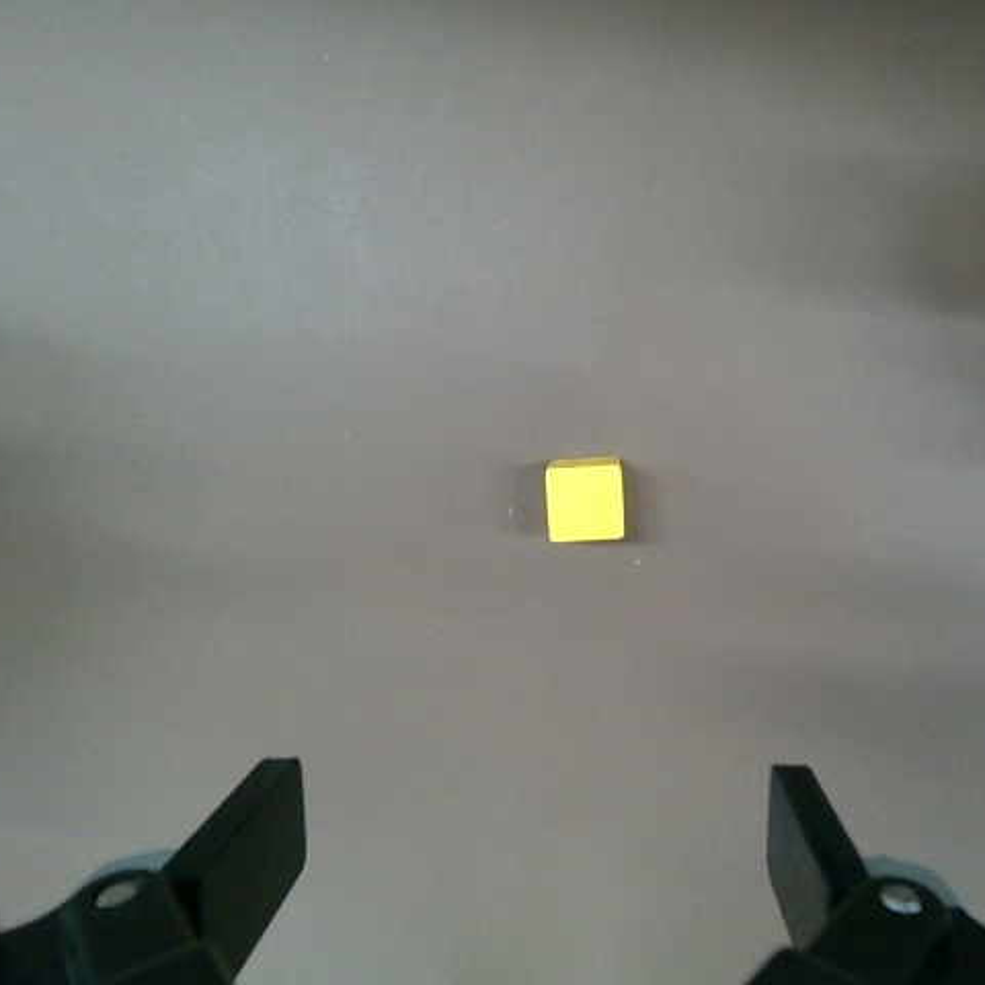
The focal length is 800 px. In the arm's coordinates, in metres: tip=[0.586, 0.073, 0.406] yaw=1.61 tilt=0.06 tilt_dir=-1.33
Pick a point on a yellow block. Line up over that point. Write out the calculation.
Yellow block: at (585, 503)
Spot straight below the gripper: (609, 517)
Gap right in the picture ≈ -0.015 m
Gap up in the picture ≈ 0.009 m
Picture right, in the arm's axes = (cos(yaw), sin(yaw)) = (cos(1.61), sin(1.61)) = (-0.039, 0.999)
Picture up, in the arm's axes = (-sin(yaw), cos(yaw)) = (-0.999, -0.039)
Move = gap right * picture right + gap up * picture up = -0.015 * (-0.039, 0.999) + 0.009 * (-0.999, -0.039) = (-0.008, -0.015) m
New position = tip + move = (0.586, 0.073) + (-0.008, -0.015) = (0.578, 0.058) m
Length of the move = sqrt((-0.008)^2 + (-0.015)^2) = 0.017 m
Lined up before the move (within 0.02 m)? 0.017 < 0.02, so yes
